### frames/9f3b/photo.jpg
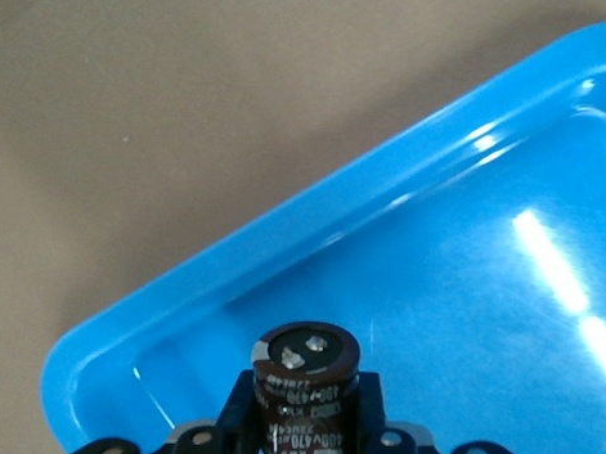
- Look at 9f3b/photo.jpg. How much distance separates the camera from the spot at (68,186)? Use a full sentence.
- Seen from the camera, the spot at (68,186) lies at a depth of 209 millimetres.
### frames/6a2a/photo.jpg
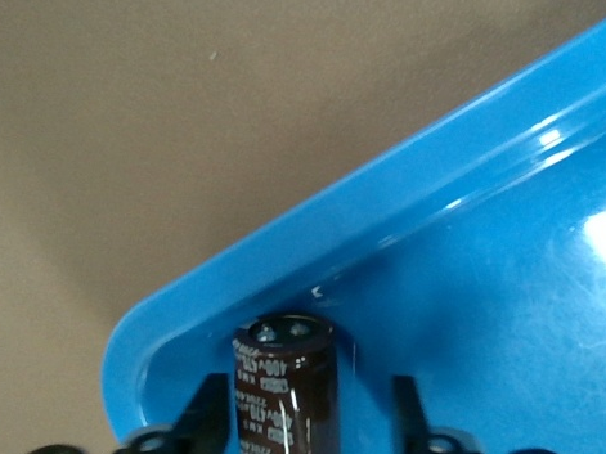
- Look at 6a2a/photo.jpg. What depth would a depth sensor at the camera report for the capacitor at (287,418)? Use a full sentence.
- The range from the camera to the capacitor at (287,418) is 135 millimetres.
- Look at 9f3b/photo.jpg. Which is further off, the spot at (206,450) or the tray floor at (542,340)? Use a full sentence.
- Comparing how far the spot at (206,450) and the tray floor at (542,340) are from the camera, the farther is the tray floor at (542,340).
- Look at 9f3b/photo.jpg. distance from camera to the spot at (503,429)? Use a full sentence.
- Along the camera's viewing axis, the spot at (503,429) is 195 millimetres out.
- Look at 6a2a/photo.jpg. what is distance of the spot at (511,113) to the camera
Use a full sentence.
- The camera sees the spot at (511,113) at a depth of 101 millimetres.
